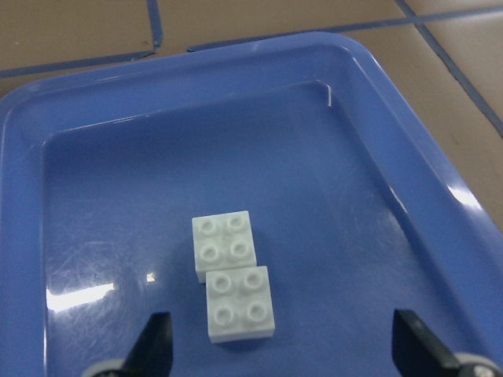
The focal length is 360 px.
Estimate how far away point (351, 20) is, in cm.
34.1
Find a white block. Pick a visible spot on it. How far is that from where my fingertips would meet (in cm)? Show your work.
Where the fingertips would meet: at (280, 322), depth ~ 16.0 cm
White block: at (238, 294), depth ~ 17.9 cm
Forward = object depth - fingertip depth = 17.9 - 16.0 = 1.9 cm
Right of the fingertips ~ -2.0 cm
Down from the fingertips ~ -0.7 cm
Straight-line distance = sqrt(forward**2 + right**2 + down**2) = sqrt(1.9**2 + (-2.0)**2 + (-0.7)**2) = 2.8 cm
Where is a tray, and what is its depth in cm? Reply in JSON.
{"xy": [291, 129], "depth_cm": 26.3}
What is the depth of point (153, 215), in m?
0.224
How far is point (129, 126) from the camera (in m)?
0.263
